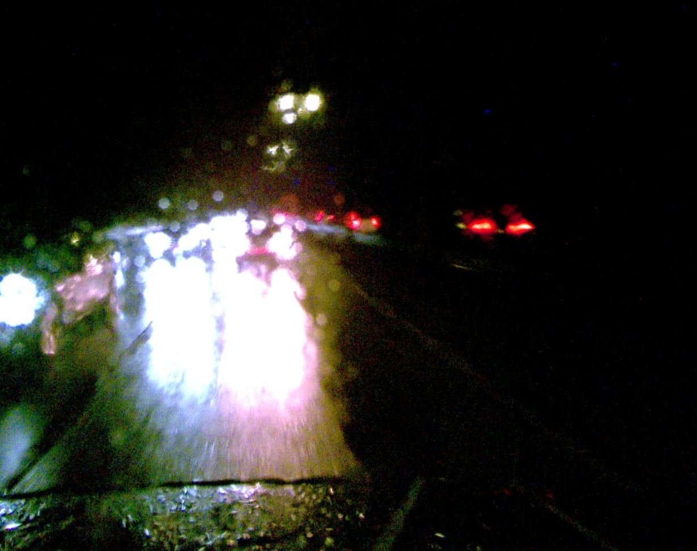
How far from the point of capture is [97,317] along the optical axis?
798 cm

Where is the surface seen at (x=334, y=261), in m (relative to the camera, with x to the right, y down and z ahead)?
(-0.42, -0.43, 16.56)

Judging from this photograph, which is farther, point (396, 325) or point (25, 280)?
point (396, 325)

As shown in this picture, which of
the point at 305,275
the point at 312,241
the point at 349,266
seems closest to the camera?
the point at 305,275

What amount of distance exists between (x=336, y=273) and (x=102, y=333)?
289 inches

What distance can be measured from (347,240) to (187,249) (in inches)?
242

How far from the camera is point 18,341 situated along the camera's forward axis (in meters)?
4.76

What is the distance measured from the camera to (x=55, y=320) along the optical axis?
18.4ft

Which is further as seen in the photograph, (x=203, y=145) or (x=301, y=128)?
(x=203, y=145)

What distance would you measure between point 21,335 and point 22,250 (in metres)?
1.81

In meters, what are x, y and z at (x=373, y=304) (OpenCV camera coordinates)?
(0.43, 0.50, 9.45)

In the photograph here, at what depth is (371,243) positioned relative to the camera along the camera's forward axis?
53.3ft

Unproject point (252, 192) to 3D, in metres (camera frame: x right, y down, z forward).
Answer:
(-2.89, -2.53, 15.67)

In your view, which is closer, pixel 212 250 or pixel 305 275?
pixel 305 275

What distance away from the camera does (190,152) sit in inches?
2375

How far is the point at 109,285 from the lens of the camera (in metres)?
8.22

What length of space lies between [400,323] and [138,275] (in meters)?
9.25

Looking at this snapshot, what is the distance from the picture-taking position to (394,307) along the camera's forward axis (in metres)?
9.13

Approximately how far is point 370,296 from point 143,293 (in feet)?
16.1

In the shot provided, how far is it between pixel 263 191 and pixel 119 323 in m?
8.44

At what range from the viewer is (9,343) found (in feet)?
15.5

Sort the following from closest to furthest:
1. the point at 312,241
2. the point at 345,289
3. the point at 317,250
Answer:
1. the point at 345,289
2. the point at 317,250
3. the point at 312,241

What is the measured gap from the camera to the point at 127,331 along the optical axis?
24.2 feet
